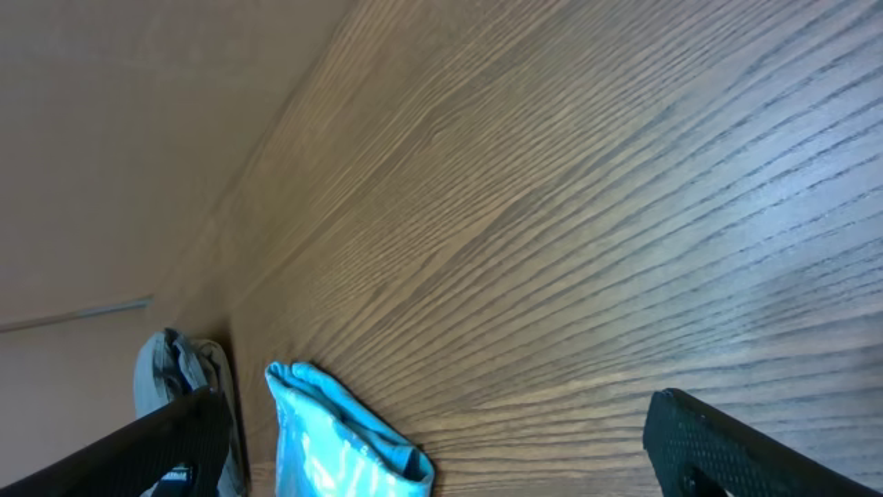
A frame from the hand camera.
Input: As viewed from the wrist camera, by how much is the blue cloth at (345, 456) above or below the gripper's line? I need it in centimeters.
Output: 27.0cm down
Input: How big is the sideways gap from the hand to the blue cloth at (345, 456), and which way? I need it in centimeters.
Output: 8.5cm left
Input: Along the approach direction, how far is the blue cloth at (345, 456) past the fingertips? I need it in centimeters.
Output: 21.7cm
